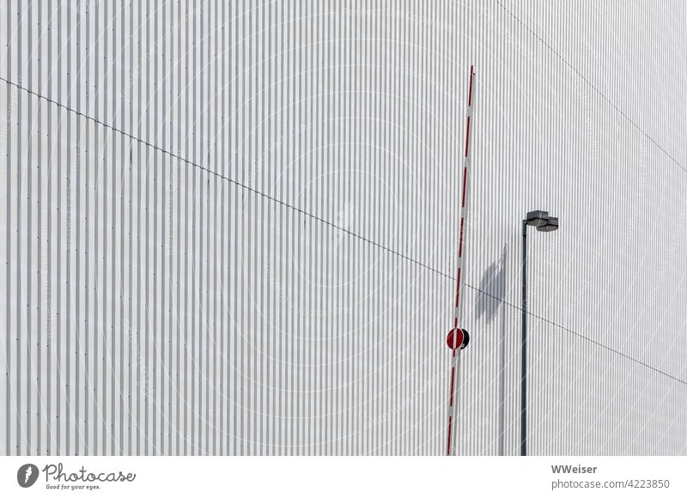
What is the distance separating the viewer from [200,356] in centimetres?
1398

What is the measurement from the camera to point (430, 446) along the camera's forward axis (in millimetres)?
18688

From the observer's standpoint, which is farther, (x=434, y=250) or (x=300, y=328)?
(x=434, y=250)

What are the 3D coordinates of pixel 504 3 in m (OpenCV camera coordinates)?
(2.95, -4.49, 21.88)

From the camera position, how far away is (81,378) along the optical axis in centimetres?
1226

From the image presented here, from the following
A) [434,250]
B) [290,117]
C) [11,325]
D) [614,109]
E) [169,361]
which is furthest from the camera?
[614,109]

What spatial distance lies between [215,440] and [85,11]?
17.1 ft

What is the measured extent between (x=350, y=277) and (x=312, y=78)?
286 centimetres

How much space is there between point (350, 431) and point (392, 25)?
6211 mm

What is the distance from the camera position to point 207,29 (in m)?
14.5

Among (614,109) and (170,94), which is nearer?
(170,94)

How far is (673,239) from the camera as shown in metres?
30.4

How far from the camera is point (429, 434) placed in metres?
18.7

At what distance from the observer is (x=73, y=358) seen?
479 inches

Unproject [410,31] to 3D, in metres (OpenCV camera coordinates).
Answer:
(1.06, -3.42, 18.78)

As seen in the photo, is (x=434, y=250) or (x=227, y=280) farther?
(x=434, y=250)

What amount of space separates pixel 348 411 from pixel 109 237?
538 cm

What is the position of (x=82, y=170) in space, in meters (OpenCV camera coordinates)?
(-2.70, -0.81, 12.38)

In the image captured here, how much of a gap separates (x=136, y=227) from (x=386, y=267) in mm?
5604

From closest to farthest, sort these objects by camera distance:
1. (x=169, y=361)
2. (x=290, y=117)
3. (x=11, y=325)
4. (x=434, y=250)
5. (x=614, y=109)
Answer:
(x=11, y=325) < (x=169, y=361) < (x=290, y=117) < (x=434, y=250) < (x=614, y=109)

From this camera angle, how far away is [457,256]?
19938 mm

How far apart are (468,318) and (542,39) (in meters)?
6.40

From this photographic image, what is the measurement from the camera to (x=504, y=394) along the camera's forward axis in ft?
69.7
